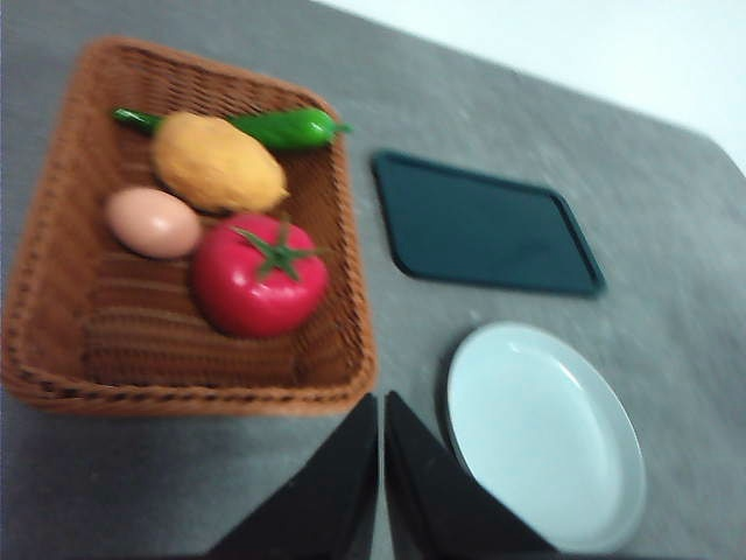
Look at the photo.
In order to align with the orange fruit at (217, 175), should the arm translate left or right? left
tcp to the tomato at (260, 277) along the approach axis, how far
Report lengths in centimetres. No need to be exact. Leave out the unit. 19
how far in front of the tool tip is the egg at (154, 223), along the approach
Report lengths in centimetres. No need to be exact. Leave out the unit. 22
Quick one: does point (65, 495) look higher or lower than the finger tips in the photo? lower
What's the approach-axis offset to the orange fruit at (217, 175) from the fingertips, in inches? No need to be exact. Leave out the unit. 10
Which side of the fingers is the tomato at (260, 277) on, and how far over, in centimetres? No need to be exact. left by 7
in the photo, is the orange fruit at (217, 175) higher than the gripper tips yes
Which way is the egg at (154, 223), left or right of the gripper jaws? left
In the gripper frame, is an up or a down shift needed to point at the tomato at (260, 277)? down
